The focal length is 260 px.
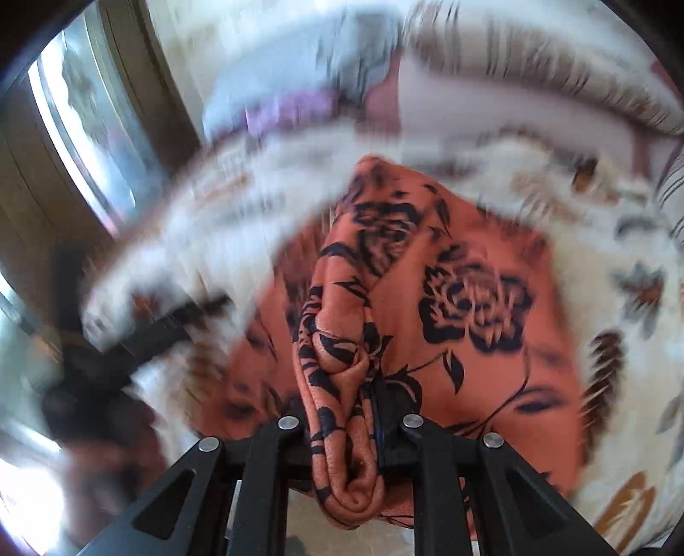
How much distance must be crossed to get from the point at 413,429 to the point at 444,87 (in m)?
0.62

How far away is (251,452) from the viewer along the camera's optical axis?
0.207 feet

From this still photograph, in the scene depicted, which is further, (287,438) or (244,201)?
(244,201)

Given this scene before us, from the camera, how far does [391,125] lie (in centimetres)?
49.5

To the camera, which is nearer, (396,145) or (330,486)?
(330,486)

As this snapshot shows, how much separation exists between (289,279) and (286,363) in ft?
0.27

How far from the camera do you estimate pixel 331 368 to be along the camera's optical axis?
0.325 ft

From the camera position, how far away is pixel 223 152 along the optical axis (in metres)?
0.56

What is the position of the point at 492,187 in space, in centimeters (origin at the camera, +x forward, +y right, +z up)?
(32.3, 21.8, 16.8)

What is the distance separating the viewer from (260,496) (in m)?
0.05

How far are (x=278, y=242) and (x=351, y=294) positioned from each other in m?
0.22

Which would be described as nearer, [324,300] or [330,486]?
[330,486]

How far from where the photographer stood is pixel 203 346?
0.23 m

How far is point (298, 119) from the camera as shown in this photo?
19.07 inches

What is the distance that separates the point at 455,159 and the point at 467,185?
3.77 inches

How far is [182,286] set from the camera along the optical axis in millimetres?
293

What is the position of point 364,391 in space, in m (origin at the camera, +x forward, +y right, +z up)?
(0.097, 0.007, -0.035)

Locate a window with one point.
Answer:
[73,128]
